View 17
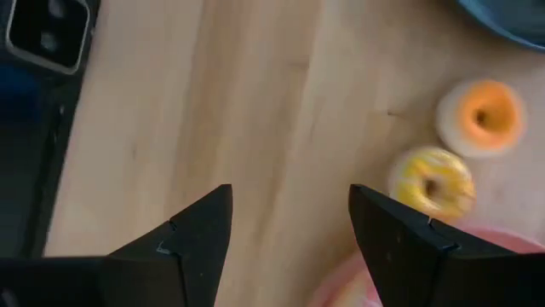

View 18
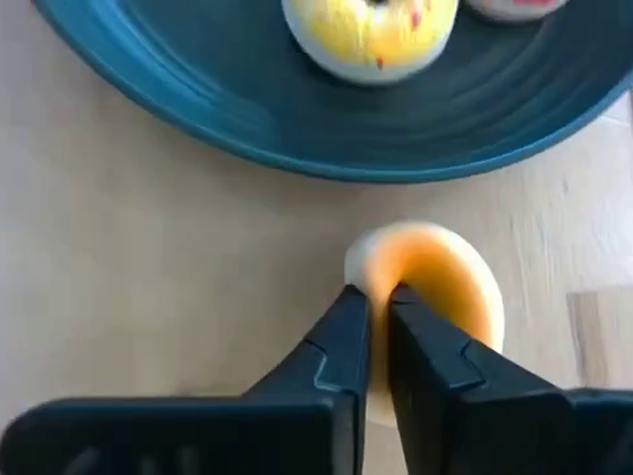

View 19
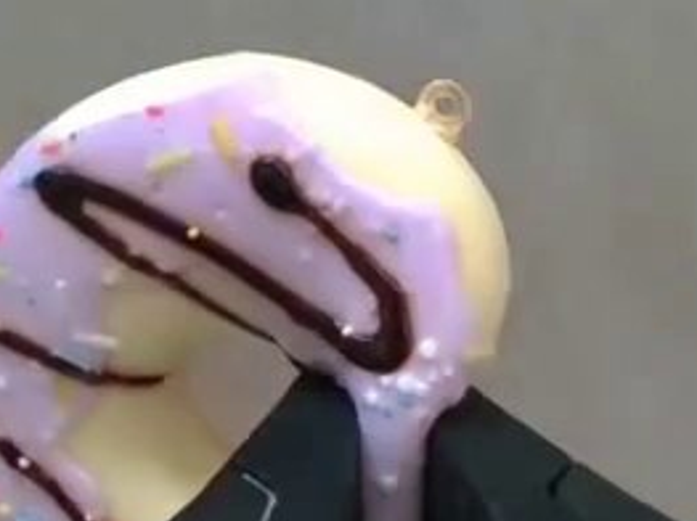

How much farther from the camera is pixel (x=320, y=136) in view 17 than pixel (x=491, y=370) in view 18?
11.3 centimeters
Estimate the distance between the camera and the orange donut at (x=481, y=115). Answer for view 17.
about 16.1 centimeters
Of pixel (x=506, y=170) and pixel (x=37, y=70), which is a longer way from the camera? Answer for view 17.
pixel (x=506, y=170)
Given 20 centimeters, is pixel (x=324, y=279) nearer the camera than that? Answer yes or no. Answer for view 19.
yes
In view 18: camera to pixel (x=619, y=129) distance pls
about 13.6 centimeters
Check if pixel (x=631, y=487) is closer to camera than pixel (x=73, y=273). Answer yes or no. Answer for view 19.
no
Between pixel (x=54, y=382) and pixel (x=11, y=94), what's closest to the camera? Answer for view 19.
pixel (x=54, y=382)
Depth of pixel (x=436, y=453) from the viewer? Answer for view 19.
about 8.2 centimeters
